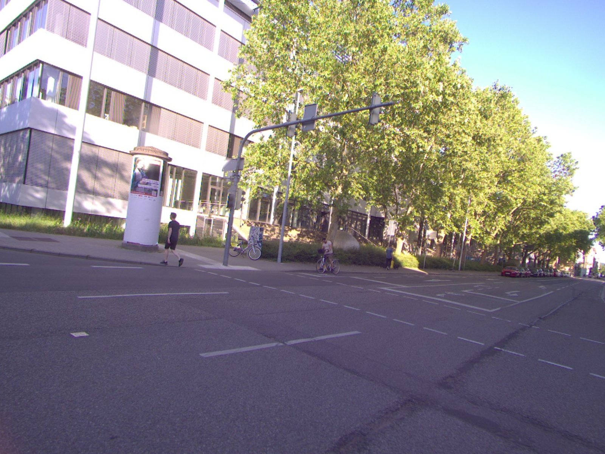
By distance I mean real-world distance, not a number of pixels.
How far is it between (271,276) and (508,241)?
58.4 metres

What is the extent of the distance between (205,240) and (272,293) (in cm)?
1560

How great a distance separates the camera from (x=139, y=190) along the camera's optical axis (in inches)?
615

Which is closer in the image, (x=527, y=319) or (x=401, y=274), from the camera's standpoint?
(x=527, y=319)

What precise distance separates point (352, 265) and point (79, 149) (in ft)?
55.4

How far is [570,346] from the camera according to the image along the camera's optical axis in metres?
7.84

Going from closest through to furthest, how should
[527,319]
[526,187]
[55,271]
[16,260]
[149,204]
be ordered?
1. [55,271]
2. [16,260]
3. [527,319]
4. [149,204]
5. [526,187]

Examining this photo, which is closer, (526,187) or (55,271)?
(55,271)

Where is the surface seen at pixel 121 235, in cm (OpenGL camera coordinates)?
(-893, -40, -1884)

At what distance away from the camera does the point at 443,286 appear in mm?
18126

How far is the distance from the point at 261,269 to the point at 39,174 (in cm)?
1576

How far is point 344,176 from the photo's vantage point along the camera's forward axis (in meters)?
21.9

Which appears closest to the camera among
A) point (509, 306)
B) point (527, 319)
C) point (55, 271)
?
point (55, 271)

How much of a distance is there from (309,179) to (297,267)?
7922mm

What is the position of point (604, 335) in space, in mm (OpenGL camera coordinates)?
(8432, -2903, -10010)

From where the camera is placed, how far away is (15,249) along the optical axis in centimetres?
1190

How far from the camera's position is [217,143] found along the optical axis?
31459mm

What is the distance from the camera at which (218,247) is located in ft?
73.6

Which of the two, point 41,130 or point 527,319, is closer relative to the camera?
point 527,319

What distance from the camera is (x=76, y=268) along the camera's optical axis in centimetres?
967

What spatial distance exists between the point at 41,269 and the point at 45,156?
17091 millimetres

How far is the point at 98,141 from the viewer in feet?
80.2

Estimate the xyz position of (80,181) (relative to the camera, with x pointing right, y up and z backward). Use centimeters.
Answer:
(-1387, 271, -2399)
